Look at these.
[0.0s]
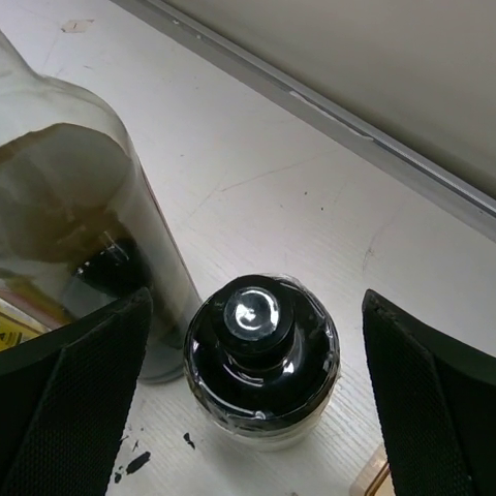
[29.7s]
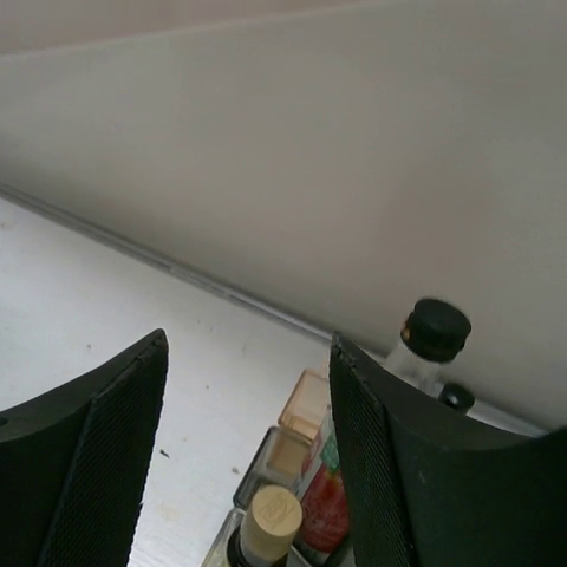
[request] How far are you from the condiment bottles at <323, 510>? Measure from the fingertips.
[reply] Measured from the fingertips, the condiment bottles at <323, 510> is 21.3 cm away.
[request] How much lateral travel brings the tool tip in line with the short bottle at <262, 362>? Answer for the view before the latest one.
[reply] Relative to the jaws, the side-to-side position of the short bottle at <262, 362> is 0.4 cm right.
